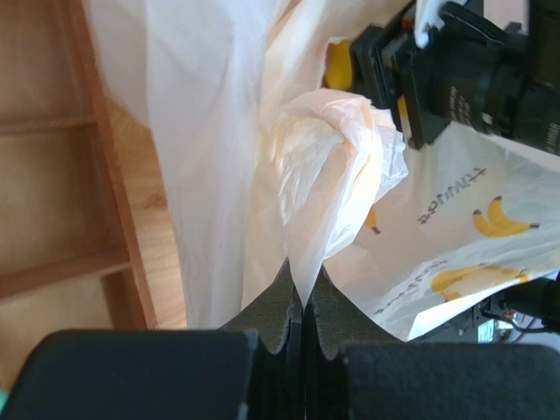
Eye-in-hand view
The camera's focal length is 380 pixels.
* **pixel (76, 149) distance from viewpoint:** 25.0 cm
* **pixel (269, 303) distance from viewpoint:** 9.5 cm
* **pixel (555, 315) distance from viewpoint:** 48.1 cm
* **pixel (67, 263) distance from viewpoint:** 24.4 cm
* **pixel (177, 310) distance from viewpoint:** 29.8 cm
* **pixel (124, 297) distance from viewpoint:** 27.6 cm
